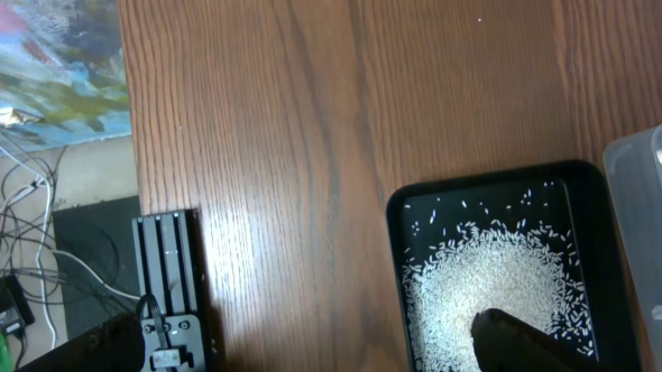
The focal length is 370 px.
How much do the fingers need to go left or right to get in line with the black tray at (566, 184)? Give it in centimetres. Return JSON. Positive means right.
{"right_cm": 24.3}
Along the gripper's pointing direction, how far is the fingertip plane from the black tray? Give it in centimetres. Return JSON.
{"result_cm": 24.0}
